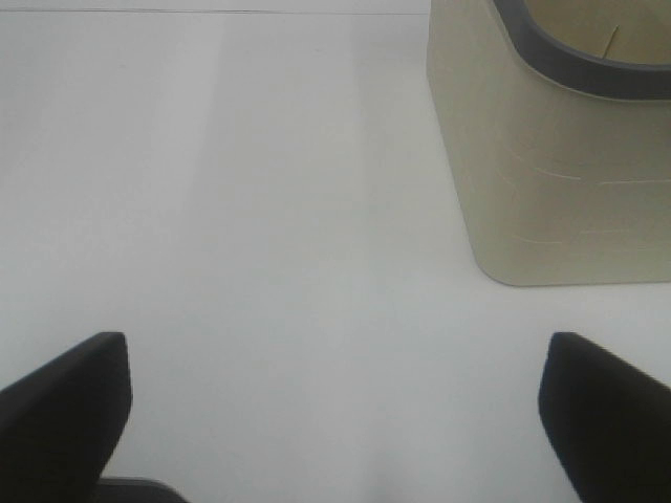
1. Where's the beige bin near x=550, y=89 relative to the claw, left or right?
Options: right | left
right
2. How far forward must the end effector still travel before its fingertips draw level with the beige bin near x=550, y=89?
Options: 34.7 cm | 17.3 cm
17.3 cm
